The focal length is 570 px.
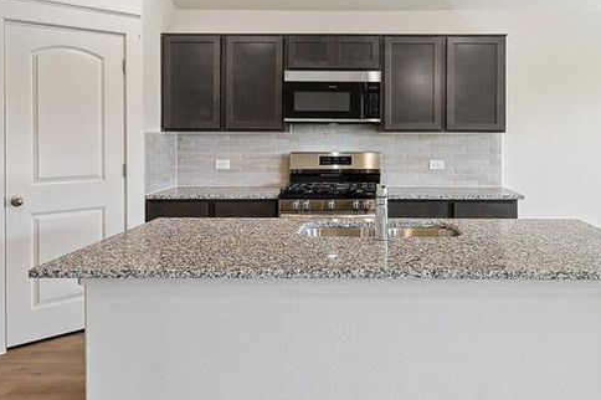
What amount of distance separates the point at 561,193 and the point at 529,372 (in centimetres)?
311

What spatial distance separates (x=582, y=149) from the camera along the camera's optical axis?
4.69 metres

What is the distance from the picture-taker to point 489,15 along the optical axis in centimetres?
463

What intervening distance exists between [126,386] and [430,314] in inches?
44.7

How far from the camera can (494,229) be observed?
2.61m

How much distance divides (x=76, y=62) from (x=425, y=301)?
290cm

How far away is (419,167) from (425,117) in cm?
53

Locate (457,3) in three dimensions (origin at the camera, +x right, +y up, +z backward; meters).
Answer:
(1.31, 1.64, -4.56)

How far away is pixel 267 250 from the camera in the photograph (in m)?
2.19

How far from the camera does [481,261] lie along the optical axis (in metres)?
1.96

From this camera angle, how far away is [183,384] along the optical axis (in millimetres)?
2217

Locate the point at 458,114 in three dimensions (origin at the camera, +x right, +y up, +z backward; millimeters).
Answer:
(1266, 679, -4432)

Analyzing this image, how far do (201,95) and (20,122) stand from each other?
53.8 inches

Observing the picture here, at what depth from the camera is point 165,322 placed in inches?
86.7

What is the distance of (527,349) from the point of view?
6.74ft

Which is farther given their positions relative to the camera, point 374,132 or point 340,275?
point 374,132

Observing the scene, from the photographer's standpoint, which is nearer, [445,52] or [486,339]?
[486,339]

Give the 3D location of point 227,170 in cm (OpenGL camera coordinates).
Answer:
(-61, 26, -503)

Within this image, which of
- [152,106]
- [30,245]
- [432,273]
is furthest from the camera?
[152,106]

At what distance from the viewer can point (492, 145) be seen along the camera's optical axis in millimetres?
4734

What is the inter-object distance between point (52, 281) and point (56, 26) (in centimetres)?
163

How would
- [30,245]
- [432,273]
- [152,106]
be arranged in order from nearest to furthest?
1. [432,273]
2. [30,245]
3. [152,106]

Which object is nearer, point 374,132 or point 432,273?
point 432,273
